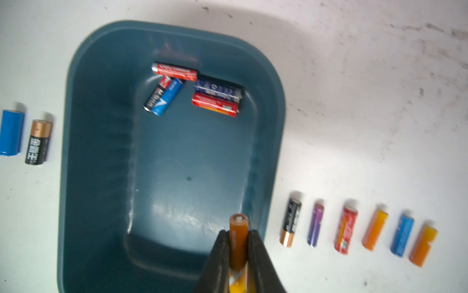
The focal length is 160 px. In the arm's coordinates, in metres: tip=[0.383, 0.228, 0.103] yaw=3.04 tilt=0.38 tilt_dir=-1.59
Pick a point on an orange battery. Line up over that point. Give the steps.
Orange battery: at (238, 244)
Going straight down, the gripper lands at: (235, 239)
Error right in the image: about 0.001 m
Error up in the image: about 0.005 m, after correcting for the viewing angle (in raw pixels, the point is below the landing spot)
Image right, in the arm's axes = (cos(yaw), sin(yaw)) = (cos(3.04), sin(3.04)) = (-0.995, 0.101)
Image up, in the arm's axes = (-sin(yaw), cos(yaw)) = (-0.101, -0.995)
Move = error right * image right + error up * image up = 0.001 * (-0.995, 0.101) + 0.005 * (-0.101, -0.995) = (-0.002, -0.005) m
Target = tip + move = (0.383, 0.228) + (-0.002, -0.005) = (0.381, 0.223) m
Length of the move = sqrt((-0.002)^2 + (-0.005)^2) = 0.005 m
Lined up already (within 0.02 m)? 0.005 < 0.02, so yes
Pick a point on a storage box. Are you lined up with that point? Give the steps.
Storage box: at (177, 165)
Going straight down, the gripper lands at: (235, 239)
Error right in the image: about -0.068 m
Error up in the image: about 0.023 m
Image right, in the arm's axes = (cos(yaw), sin(yaw)) = (cos(3.04), sin(3.04)) = (-0.995, 0.101)
Image up, in the arm's axes = (-sin(yaw), cos(yaw)) = (-0.101, -0.995)
Move = error right * image right + error up * image up = -0.068 * (-0.995, 0.101) + 0.023 * (-0.101, -0.995) = (0.065, -0.030) m
Target = tip + move = (0.383, 0.228) + (0.065, -0.030) = (0.448, 0.198) m
Length of the move = sqrt(0.065^2 + (-0.030)^2) = 0.072 m
Lined up (within 0.02 m)? 0.072 >= 0.02, so no
